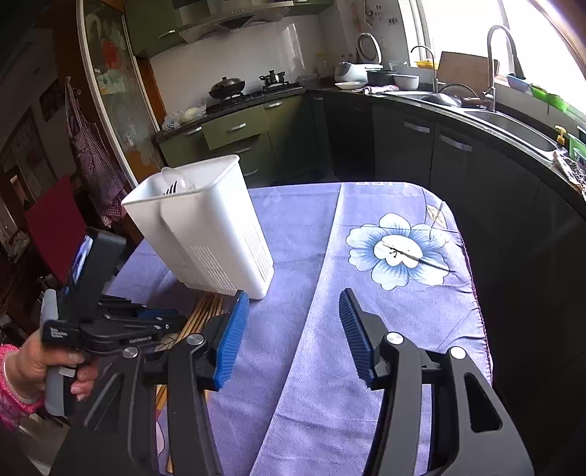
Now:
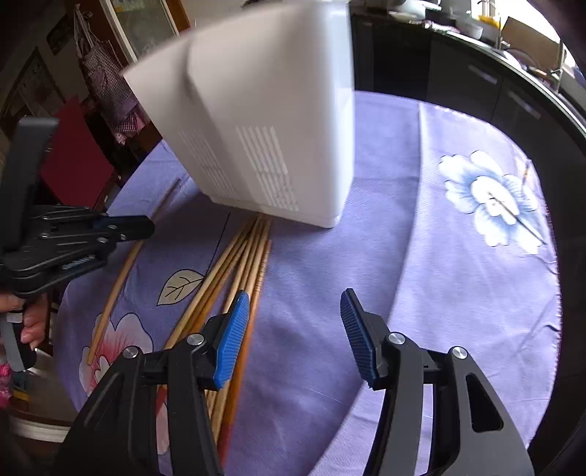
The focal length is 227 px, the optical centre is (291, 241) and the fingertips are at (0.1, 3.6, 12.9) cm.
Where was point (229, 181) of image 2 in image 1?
[193, 274]
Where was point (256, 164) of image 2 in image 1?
[205, 265]
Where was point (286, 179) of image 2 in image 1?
[223, 273]
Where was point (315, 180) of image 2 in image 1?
[237, 272]
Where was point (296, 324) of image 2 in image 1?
[240, 360]
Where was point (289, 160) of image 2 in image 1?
[220, 263]
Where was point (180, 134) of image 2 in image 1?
[162, 246]
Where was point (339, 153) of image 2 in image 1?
[247, 255]
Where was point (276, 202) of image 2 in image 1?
[223, 286]
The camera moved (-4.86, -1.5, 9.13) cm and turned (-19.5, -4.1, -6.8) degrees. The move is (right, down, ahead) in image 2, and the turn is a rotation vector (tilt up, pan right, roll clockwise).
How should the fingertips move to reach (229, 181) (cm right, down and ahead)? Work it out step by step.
In image 1: (193, 274)
Lens distortion: too large to triangulate
Estimated depth ~ 15.5 cm
Right of the camera ~ -4.5 cm
Down from the camera ~ -4.4 cm
Offset = (right, down, depth) - fingertips = (-4.5, -4.4, 15.5) - (0.1, 3.6, 12.9) = (-4.6, -8.0, 2.6) cm
Between the fingers? no
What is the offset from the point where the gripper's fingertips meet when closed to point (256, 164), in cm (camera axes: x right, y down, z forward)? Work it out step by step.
In image 1: (205, 265)
Lens distortion: too large to triangulate
Estimated depth ~ 12.7 cm
Right of the camera ~ -2.1 cm
Down from the camera ~ -4.5 cm
Offset = (right, down, depth) - fingertips = (-2.1, -4.5, 12.7) - (0.1, 3.6, 12.9) = (-2.2, -8.1, -0.2) cm
Between the fingers? no
